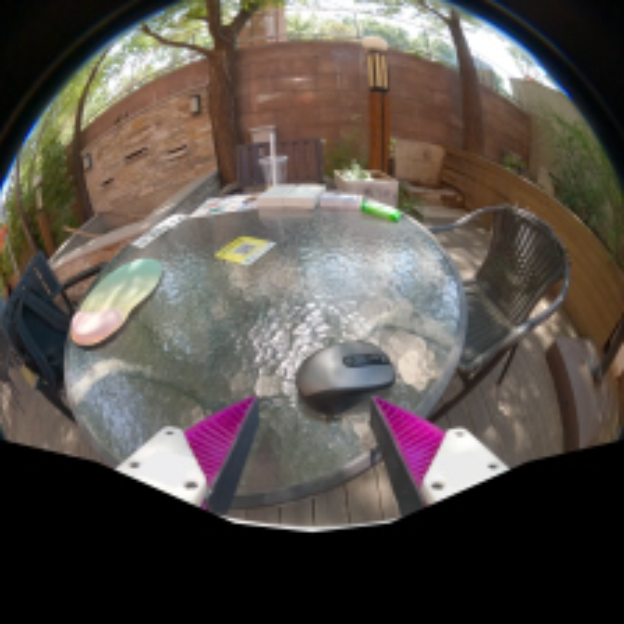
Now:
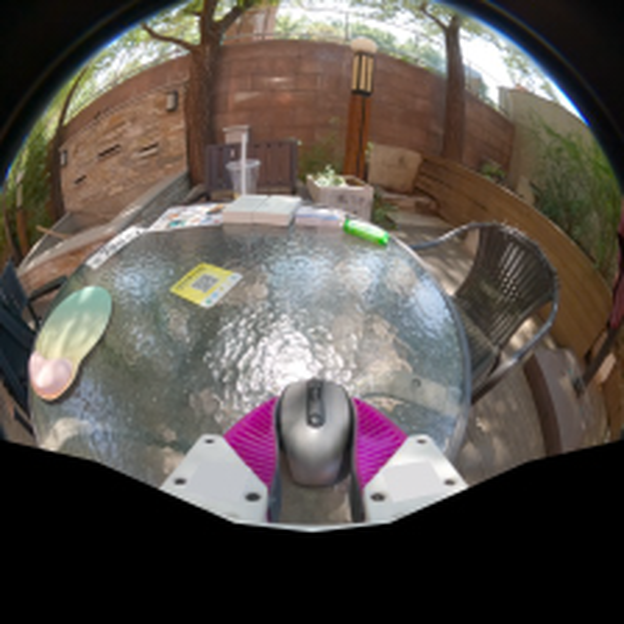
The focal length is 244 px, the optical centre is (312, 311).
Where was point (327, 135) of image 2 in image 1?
[351, 132]
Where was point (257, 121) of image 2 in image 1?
[282, 120]
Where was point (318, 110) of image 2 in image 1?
[341, 108]
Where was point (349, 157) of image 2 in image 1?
[374, 152]
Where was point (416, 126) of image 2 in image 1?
[437, 120]
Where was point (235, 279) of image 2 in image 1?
[269, 247]
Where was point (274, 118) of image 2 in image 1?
[298, 117]
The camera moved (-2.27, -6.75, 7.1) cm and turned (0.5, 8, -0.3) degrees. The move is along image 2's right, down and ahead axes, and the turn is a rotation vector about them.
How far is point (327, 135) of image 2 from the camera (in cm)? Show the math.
In image 1: (351, 132)
Lens distortion: too large to triangulate
Depth by eye ≈ 270.5 cm
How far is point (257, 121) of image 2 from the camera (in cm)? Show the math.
In image 1: (282, 120)
Lens distortion: too large to triangulate
Depth by eye ≈ 239.9 cm
